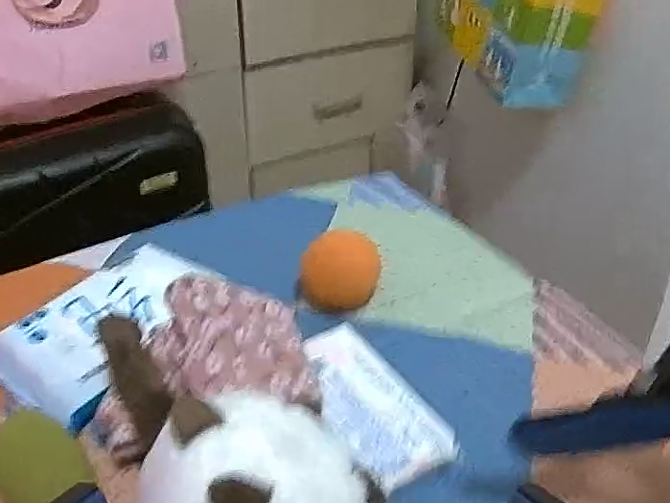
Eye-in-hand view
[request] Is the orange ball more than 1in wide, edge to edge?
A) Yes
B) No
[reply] A)
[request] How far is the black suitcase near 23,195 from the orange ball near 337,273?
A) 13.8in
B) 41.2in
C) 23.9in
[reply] C)
